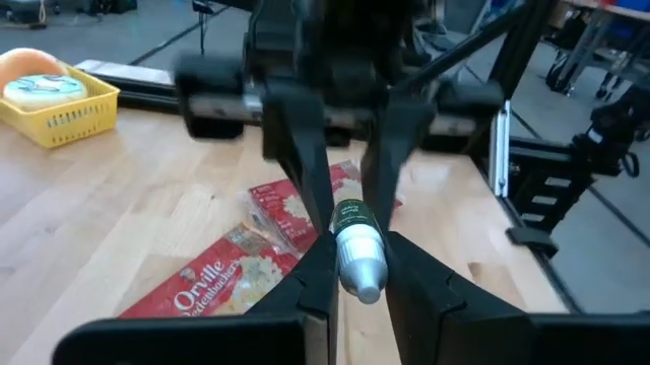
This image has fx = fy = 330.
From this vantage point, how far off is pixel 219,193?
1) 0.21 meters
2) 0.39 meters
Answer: 2
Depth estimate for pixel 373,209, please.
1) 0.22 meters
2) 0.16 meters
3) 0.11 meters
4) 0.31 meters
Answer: 2
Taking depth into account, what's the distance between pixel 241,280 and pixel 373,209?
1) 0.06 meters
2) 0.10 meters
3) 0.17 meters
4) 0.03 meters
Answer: 3
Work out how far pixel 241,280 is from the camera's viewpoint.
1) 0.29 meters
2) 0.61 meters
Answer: 1
